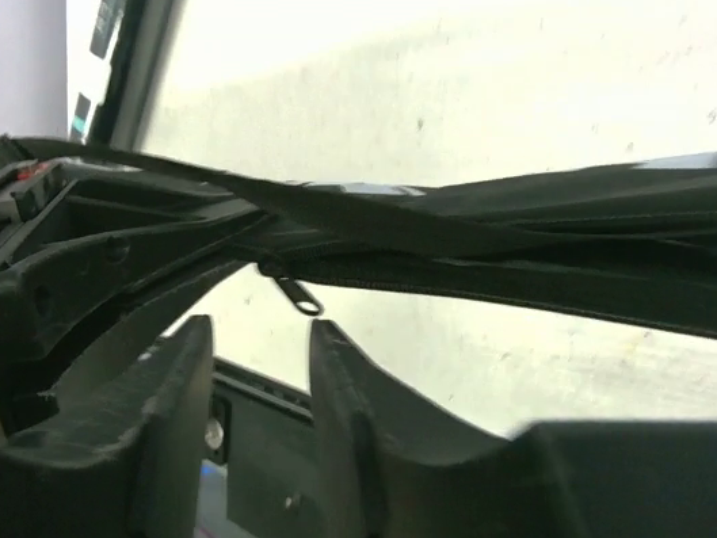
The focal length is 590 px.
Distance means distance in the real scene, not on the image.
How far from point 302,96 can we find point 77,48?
1.264ft

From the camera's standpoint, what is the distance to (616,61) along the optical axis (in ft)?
1.104

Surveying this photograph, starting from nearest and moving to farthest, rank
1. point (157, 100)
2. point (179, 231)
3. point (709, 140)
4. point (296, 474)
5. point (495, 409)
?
point (179, 231)
point (709, 140)
point (495, 409)
point (296, 474)
point (157, 100)

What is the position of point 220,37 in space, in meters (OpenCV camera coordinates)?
(-0.128, -0.214, 0.525)

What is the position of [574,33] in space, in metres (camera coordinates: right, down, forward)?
(0.119, -0.133, 0.347)

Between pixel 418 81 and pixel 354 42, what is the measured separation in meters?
0.065

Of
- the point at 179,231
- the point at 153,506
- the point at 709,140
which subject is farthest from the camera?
the point at 709,140

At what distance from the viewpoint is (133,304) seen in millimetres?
169

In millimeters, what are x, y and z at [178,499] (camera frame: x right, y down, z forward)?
(-26, 33, 83)

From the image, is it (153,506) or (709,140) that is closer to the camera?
(153,506)

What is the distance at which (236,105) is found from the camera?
20.48 inches

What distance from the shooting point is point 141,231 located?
0.170 meters

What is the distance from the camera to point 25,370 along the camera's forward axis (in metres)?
0.137

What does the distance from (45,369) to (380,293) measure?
12.54 inches

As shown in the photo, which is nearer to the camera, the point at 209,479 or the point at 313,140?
the point at 313,140

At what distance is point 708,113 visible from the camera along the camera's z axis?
0.315 meters

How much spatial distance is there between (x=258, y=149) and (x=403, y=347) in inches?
8.37

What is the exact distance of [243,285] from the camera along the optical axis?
1.764 feet

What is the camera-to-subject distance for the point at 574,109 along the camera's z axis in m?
0.351

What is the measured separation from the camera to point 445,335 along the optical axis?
416 mm

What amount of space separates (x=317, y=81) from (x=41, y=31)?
0.469 metres

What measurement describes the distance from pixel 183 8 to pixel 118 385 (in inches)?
21.65

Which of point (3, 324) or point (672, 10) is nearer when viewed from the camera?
point (3, 324)
